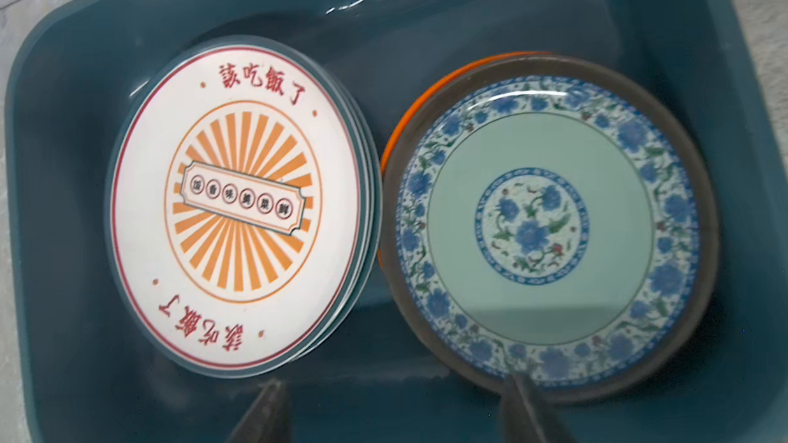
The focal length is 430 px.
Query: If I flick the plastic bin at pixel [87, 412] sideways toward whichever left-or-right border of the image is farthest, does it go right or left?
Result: right
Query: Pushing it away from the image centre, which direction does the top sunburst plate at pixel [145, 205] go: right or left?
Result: left
